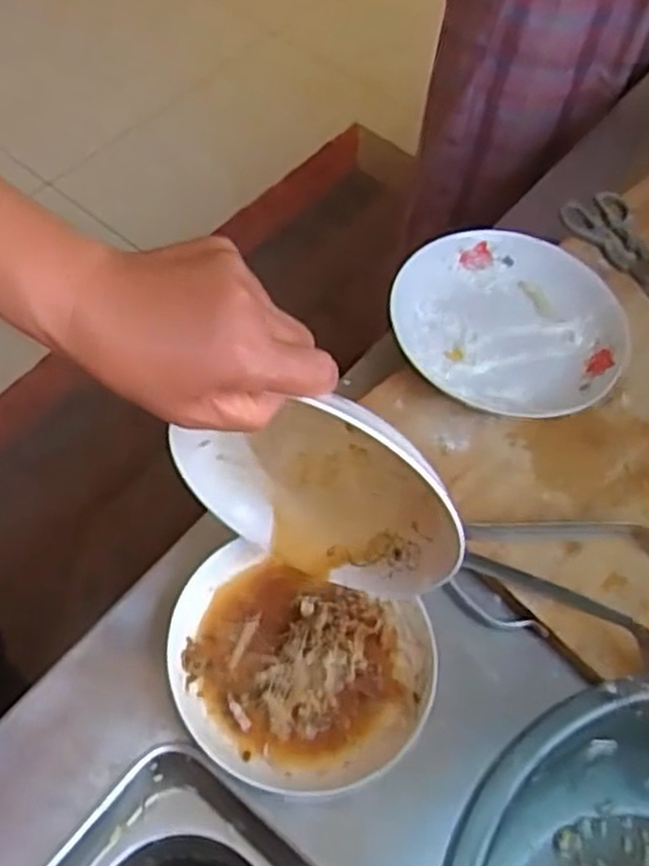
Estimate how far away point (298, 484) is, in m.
0.442
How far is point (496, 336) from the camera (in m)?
0.648
